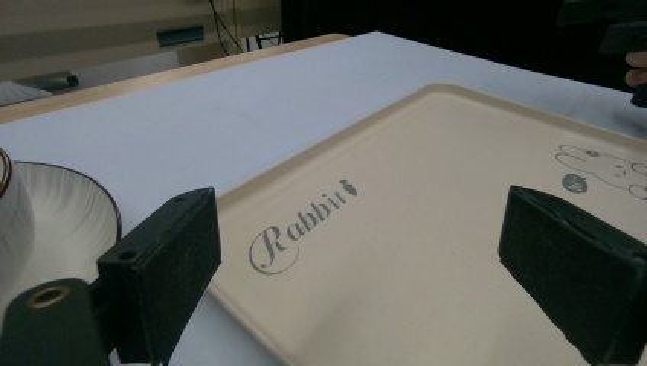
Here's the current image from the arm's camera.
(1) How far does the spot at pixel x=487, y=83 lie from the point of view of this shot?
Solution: 18.1 inches
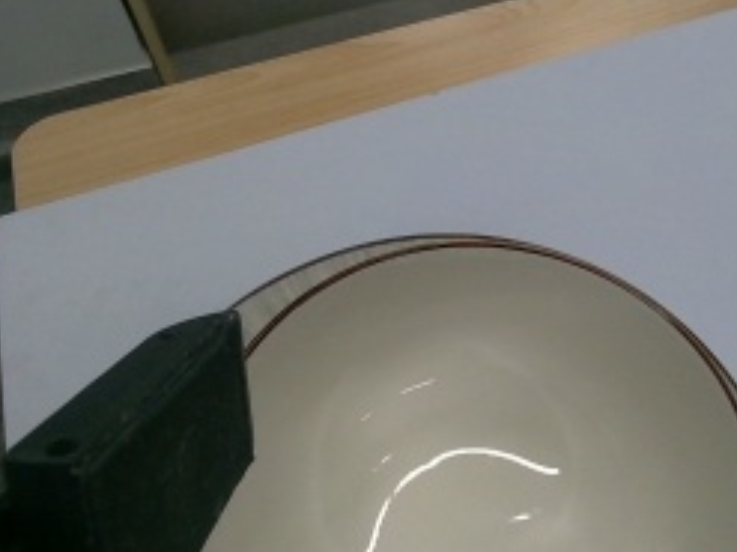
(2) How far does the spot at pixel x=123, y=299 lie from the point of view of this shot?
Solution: 10.2 inches
